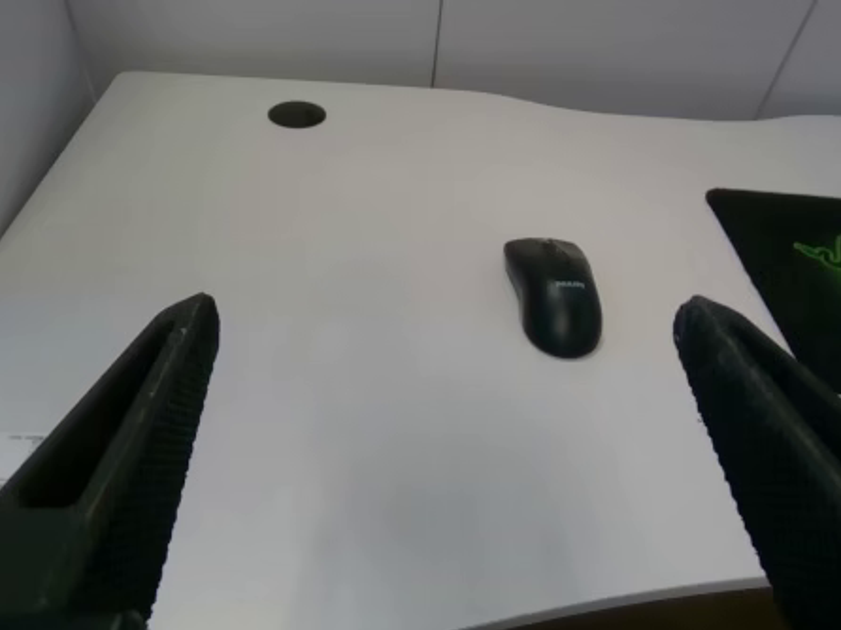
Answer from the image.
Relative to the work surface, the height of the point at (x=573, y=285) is 3 centimetres.
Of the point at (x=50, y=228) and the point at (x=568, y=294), the point at (x=50, y=228) is lower.
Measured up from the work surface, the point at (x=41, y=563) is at 22 centimetres.
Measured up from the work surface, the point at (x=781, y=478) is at 22 centimetres.
